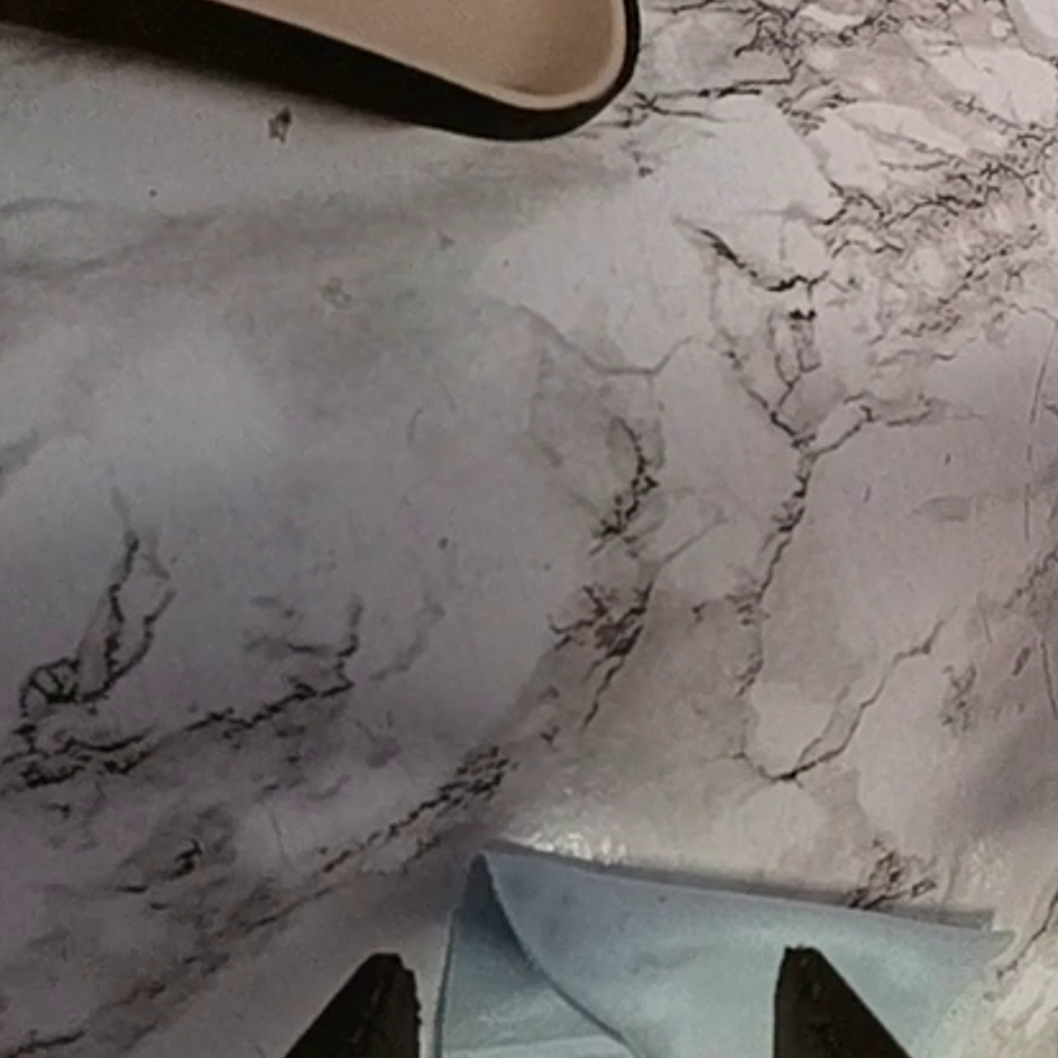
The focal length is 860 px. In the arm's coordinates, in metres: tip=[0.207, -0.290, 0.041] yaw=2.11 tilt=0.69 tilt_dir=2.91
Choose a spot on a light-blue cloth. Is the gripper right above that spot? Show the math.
Light-blue cloth: pixel (606, 1005)
Where the gripper would land: (485, 906)
Offset right in the picture ≈ 0.022 m
Offset up in the picture ≈ -0.022 m
Picture right, in the arm's axes = (cos(yaw), sin(yaw)) = (cos(2.11), sin(2.11)) = (-0.513, 0.858)
Picture up, in the arm's axes = (-sin(yaw), cos(yaw)) = (-0.858, -0.513)
Move = offset right · picture right + offset up · picture up = 0.022 · (-0.513, 0.858) + (-0.022) · (-0.858, -0.513) = (0.008, 0.030) m
New position = tip + move = (0.207, -0.290) + (0.008, 0.030) = (0.215, -0.260) m
Distance to move = √(0.008² + 0.030²) = 0.031 m
Lined up (within 0.02 m)? 0.031 ≥ 0.02, so no
